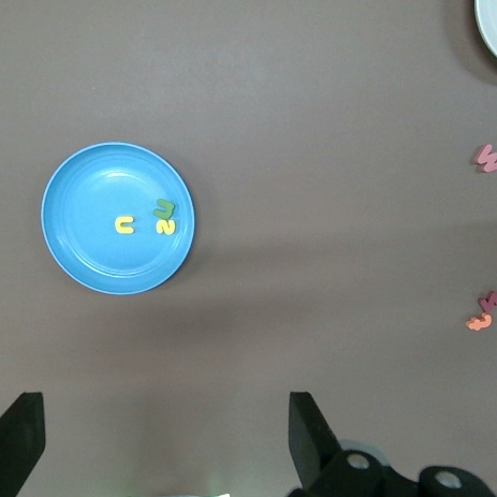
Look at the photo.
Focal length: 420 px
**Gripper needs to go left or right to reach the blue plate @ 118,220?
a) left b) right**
a

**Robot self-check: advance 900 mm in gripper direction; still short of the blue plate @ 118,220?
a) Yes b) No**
b

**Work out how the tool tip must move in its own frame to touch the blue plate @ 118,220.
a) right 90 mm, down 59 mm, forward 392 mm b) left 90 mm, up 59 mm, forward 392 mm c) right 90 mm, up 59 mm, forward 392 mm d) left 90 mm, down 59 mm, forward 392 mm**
b

